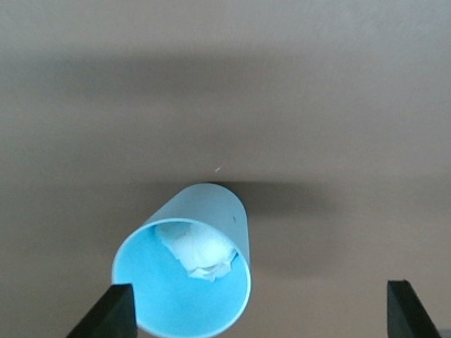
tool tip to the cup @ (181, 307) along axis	0.098 m
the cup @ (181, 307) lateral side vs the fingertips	Left
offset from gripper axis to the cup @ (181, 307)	0.057 m to the left / 0.063 m down
